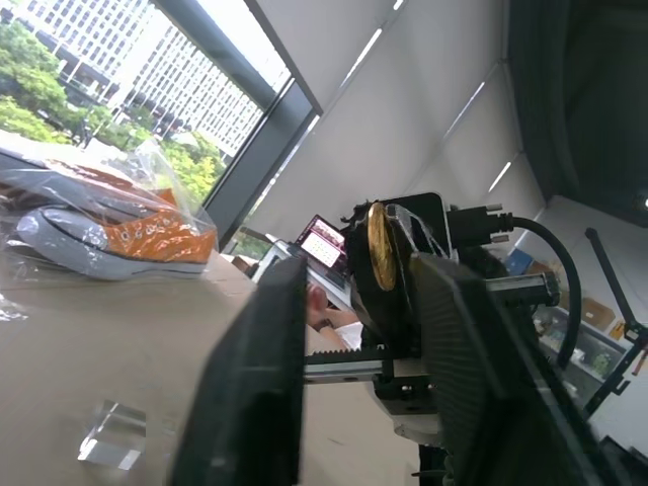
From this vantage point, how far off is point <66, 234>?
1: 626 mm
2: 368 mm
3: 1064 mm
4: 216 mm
2

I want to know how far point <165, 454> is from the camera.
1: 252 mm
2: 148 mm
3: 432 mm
1

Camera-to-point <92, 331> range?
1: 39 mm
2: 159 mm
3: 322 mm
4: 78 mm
3

